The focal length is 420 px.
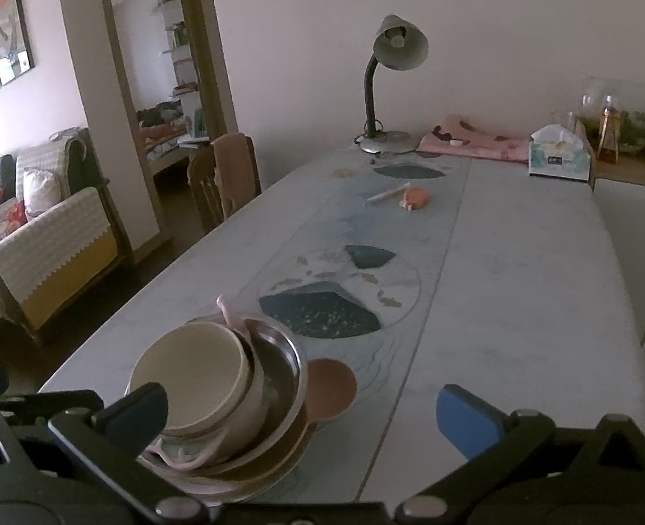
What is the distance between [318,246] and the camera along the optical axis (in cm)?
75.9

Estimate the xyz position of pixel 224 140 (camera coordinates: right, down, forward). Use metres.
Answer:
(-0.363, -0.462, 1.492)

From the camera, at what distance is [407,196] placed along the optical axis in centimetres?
87.4

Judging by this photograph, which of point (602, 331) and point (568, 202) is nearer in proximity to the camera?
point (602, 331)

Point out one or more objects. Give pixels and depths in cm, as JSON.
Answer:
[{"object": "metal bowl", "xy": [281, 373], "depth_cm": 36.7}, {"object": "sofa", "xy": [31, 243], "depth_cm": 166.6}, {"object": "cream bowl", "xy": [192, 379], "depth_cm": 34.1}]

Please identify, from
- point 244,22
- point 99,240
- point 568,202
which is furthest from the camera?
point 99,240

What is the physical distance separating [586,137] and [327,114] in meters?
0.909

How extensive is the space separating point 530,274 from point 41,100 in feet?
8.955

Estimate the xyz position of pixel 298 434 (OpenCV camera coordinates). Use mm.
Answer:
(-20, 149, 341)

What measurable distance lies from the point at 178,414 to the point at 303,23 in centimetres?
142.1

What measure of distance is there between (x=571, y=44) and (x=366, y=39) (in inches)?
27.05

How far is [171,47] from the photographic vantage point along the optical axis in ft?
10.362

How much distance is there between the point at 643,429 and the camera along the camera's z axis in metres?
0.328

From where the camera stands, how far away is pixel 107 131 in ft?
6.997

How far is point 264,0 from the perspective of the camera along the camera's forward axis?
1.323 m

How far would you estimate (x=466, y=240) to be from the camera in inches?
28.19

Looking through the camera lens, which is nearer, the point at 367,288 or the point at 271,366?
the point at 271,366

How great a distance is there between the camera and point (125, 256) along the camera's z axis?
7.448 ft
